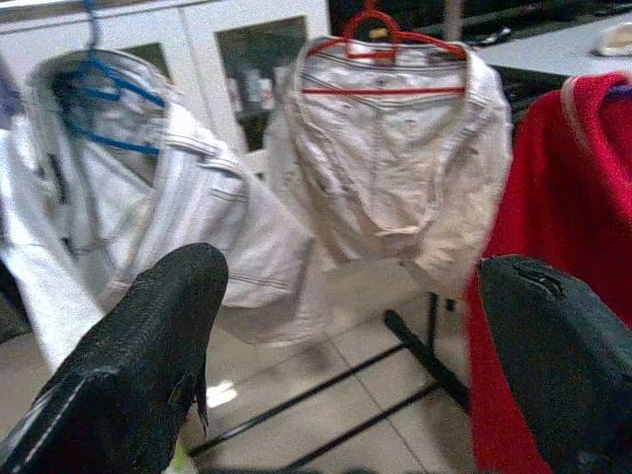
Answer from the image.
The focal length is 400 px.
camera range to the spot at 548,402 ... 73 mm
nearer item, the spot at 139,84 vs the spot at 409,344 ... the spot at 139,84
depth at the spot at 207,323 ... 91 mm
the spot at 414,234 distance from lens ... 620 mm
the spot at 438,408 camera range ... 885 mm
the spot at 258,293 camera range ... 501 mm
